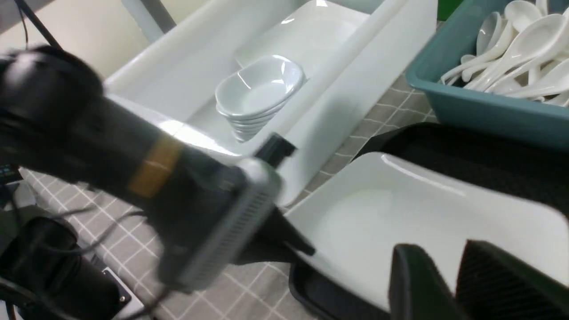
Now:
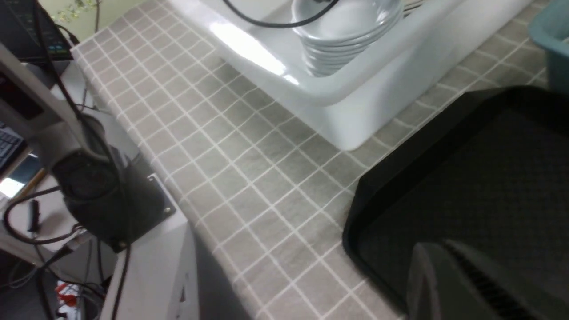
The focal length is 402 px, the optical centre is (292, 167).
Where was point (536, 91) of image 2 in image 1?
[429, 126]
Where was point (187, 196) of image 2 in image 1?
[141, 280]
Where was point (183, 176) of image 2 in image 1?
[135, 262]
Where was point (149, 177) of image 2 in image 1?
[103, 271]
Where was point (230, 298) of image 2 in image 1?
out of view
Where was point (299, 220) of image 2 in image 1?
[250, 278]
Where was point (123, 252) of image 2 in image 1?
out of view
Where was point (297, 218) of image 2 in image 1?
[248, 276]
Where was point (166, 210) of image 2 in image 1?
[122, 299]
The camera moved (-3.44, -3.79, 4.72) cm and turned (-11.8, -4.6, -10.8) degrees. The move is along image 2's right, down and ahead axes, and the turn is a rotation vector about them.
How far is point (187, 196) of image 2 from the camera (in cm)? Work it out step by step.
Match in image 1: (141, 280)
Lens distortion: small
Without the rotation = (141, 280) rotated by (11.8, 4.6, 10.8) degrees = (171, 168)
Shift in y = 168 - 196 = -28 px
Pixels from centre = 168 - 167 = 1 px
Depth = (focal length * move down - pixels from centre * move ahead) / shift = (402 * (-3.79) - 1 * 4.72) / (-28) = (-1523.58 - 4.72) / (-28) = -1528.3 / (-28) = 54.6 cm
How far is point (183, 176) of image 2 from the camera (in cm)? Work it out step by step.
Match in image 1: (135, 262)
Lens distortion: small
Without the rotation = (135, 262) rotated by (11.8, 4.6, 10.8) degrees = (167, 150)
Shift in y = 150 - 176 = -26 px
Pixels from centre = 150 - 167 = -17 px
Depth = (focal length * move down - pixels from centre * move ahead) / shift = (402 * (-3.79) - (-17) * 4.72) / (-26) = (-1523.58 - (-80.24)) / (-26) = -1443.34 / (-26) = 55.5 cm
